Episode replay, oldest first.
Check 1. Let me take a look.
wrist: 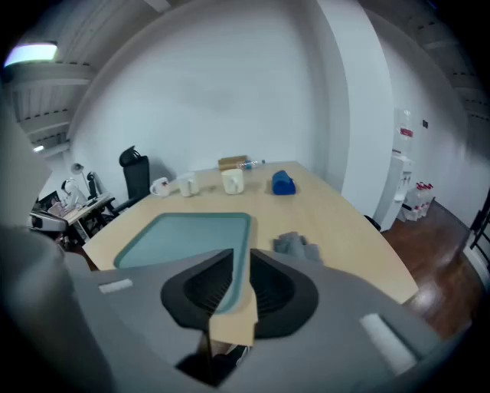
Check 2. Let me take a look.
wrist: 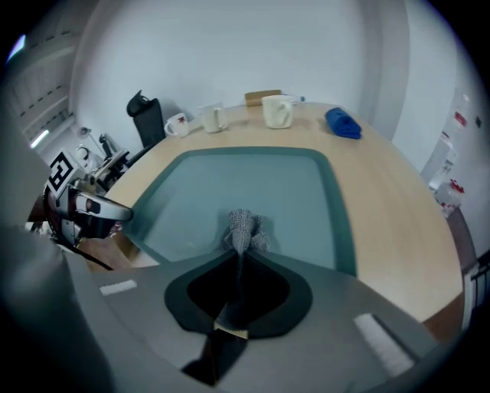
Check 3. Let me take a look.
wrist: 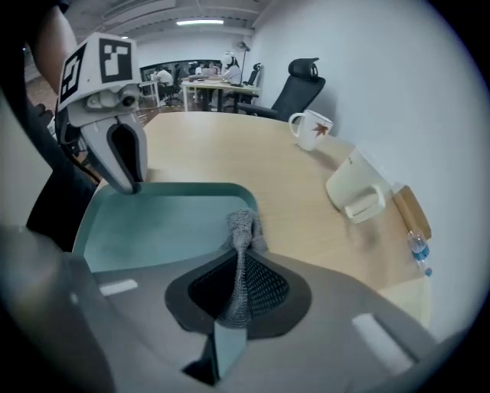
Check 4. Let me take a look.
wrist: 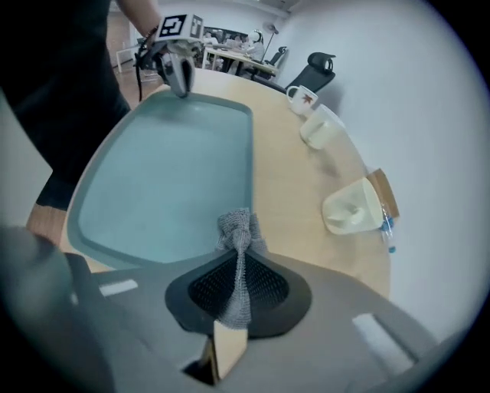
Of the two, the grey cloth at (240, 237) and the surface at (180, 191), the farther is the surface at (180, 191).
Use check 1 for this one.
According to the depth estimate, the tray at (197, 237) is 26.6 cm from the camera.
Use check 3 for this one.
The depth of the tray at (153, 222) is 11.7 cm.
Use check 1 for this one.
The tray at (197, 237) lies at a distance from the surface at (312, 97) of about 114.1 cm.
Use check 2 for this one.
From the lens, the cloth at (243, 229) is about 11.4 cm away.
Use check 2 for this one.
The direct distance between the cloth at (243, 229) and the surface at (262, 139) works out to 24.6 cm.
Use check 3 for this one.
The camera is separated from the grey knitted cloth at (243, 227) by 11.6 cm.
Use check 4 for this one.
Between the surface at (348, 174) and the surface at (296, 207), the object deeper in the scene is the surface at (348, 174).
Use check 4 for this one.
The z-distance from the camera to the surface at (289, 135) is 27.0 cm.
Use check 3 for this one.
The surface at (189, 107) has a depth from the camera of 215.1 cm.
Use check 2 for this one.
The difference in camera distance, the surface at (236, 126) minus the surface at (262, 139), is 10.2 cm.
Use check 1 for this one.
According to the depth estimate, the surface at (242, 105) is 76.1 cm from the camera.
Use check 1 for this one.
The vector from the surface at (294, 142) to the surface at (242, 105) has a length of 50.5 cm.
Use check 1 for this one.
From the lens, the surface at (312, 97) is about 66.0 cm away.
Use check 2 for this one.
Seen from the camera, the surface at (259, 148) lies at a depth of 22.5 cm.
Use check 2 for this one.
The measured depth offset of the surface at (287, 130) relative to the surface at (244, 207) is 14.8 cm.
